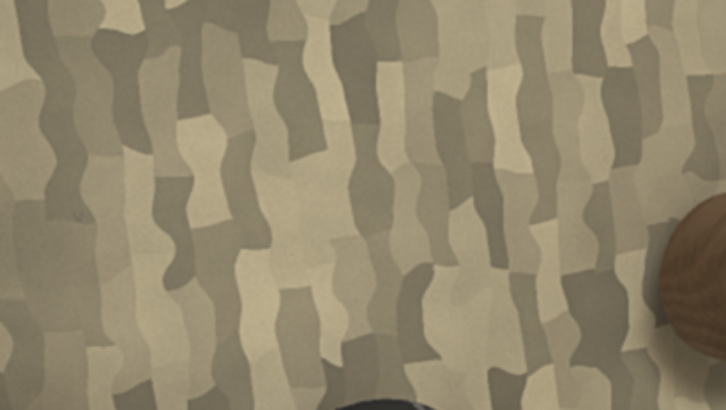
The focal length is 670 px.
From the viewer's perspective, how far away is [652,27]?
215 mm

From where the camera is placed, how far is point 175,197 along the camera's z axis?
0.175 m

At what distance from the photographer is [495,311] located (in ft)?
0.666

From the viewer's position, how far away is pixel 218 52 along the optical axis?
17.7 centimetres

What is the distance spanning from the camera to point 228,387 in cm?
18.0

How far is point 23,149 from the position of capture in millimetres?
163
